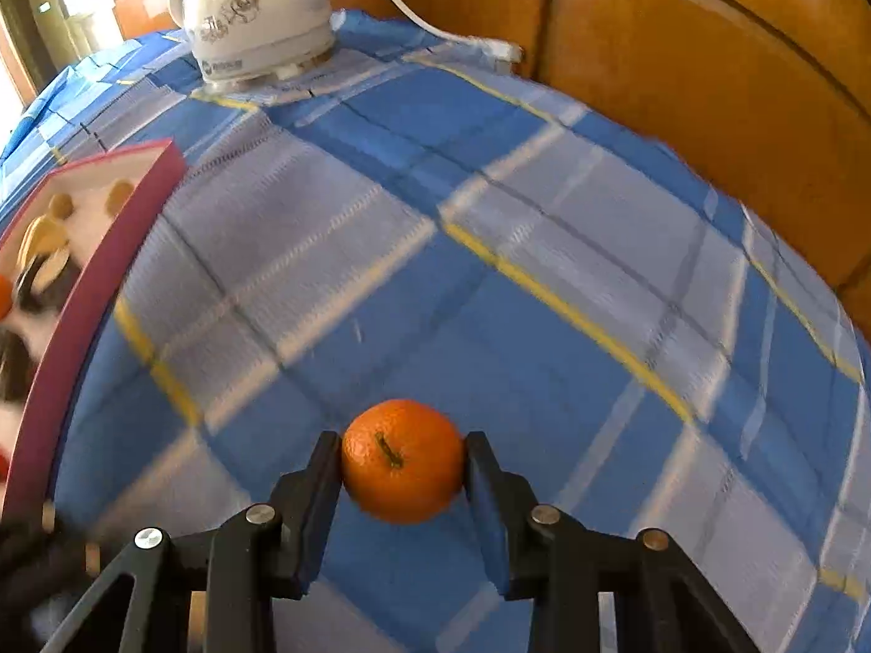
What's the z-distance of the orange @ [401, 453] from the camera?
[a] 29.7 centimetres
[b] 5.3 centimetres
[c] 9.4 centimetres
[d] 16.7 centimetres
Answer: c
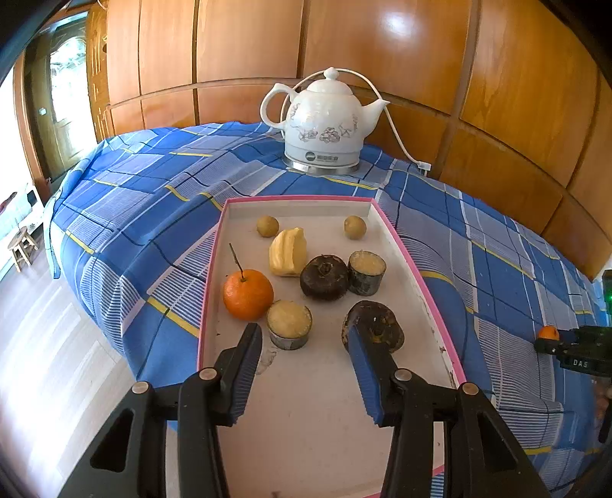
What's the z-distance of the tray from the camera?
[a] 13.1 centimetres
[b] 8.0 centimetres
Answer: a
